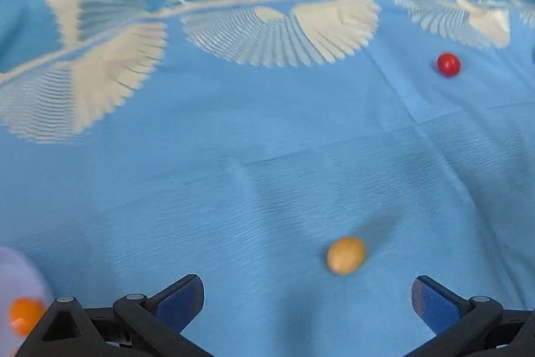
What is the direct line distance between the small yellow-tan fruit at (346, 256) and the small round red fruit at (448, 63)? Reply in plain English. 11 in or so.
Which has the larger distance to the camera, the small round red fruit at (448, 63) or the small yellow-tan fruit at (346, 256)? Reply in plain English. The small round red fruit is farther.
narrower than 2 in, the small yellow-tan fruit at (346, 256)? yes
